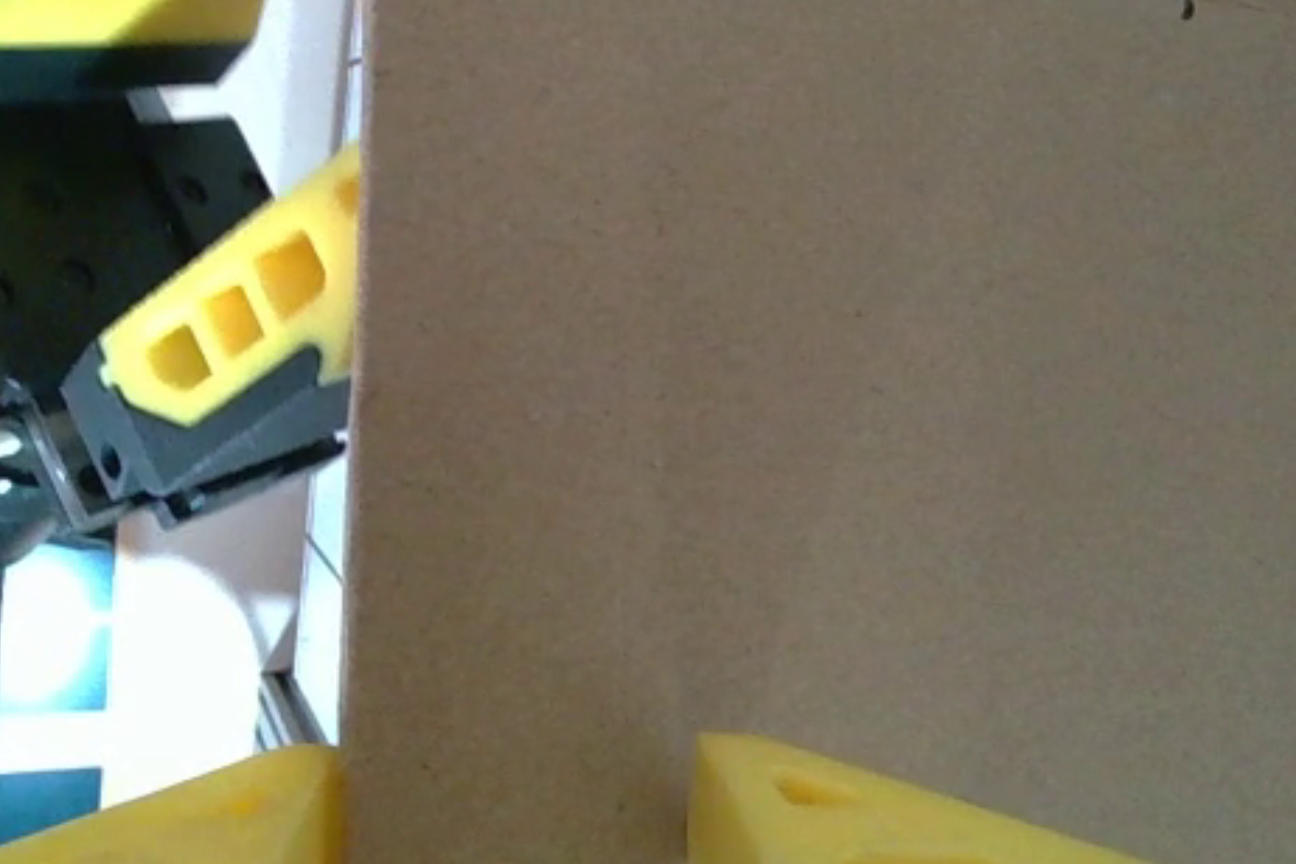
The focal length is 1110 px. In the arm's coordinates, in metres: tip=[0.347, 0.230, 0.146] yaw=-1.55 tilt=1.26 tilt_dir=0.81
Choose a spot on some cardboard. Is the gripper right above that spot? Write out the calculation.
Cardboard: at (876, 332)
Spot straight below the gripper: (517, 796)
Offset right in the picture ≈ 0.009 m
Offset up in the picture ≈ 0.043 m
Picture right, in the arm's axes = (cos(yaw), sin(yaw)) = (cos(-1.55), sin(-1.55)) = (0.021, -1.000)
Picture up, in the arm's axes = (-sin(yaw), cos(yaw)) = (1.000, 0.021)
Move = offset right · picture right + offset up · picture up = 0.009 · (0.021, -1.000) + 0.043 · (1.000, 0.021) = (0.043, -0.008) m
Target = tip + move = (0.347, 0.230) + (0.043, -0.008) = (0.390, 0.222) m
Distance to move = √(0.043² + (-0.008)²) = 0.044 m
Lined up (within 0.02 m)? 0.044 ≥ 0.02, so no
